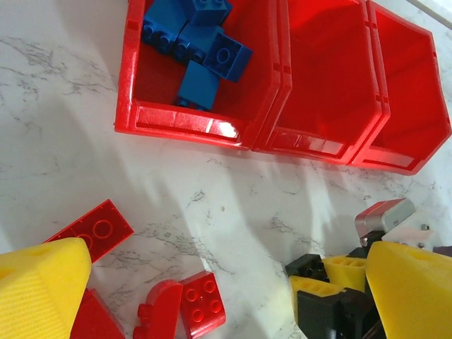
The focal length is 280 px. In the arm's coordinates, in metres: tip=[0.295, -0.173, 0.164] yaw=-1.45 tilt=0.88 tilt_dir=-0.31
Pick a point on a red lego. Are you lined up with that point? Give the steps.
Red lego: pixel (102, 227)
Going straight down, the gripper lands at: (145, 245)
Gap right in the picture ≈ -0.036 m
Gap up in the picture ≈ 0.012 m
Picture right, in the arm's axes = (cos(yaw), sin(yaw)) = (cos(-1.45), sin(-1.45)) = (0.121, -0.993)
Picture up, in the arm's axes = (-sin(yaw), cos(yaw)) = (0.993, 0.121)
Move = gap right × picture right + gap up × picture up = -0.036 × (0.121, -0.993) + 0.012 × (0.993, 0.121) = (0.008, 0.037) m
Goal = tip + move = (0.295, -0.173) + (0.008, 0.037) = (0.303, -0.136) m
Distance to move = √(0.008² + 0.037²) = 0.038 m
Lined up (within 0.02 m)? 0.038 ≥ 0.02, so no
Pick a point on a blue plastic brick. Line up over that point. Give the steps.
Blue plastic brick: pixel (198, 90)
Going straight down, the gripper lands at: (145, 245)
Gap right in the picture ≈ 0.027 m
Gap up in the picture ≈ 0.132 m
Picture right, in the arm's axes = (cos(yaw), sin(yaw)) = (cos(-1.45), sin(-1.45)) = (0.121, -0.993)
Picture up, in the arm's axes = (-sin(yaw), cos(yaw)) = (0.993, 0.121)
Move = gap right × picture right + gap up × picture up = 0.027 × (0.121, -0.993) + 0.132 × (0.993, 0.121) = (0.134, -0.011) m
Goal = tip + move = (0.295, -0.173) + (0.134, -0.011) = (0.429, -0.184) m
Distance to move = √(0.134² + (-0.011)²) = 0.134 m
Lined up to begin with (within 0.02 m)? 0.134 ≥ 0.02, so no
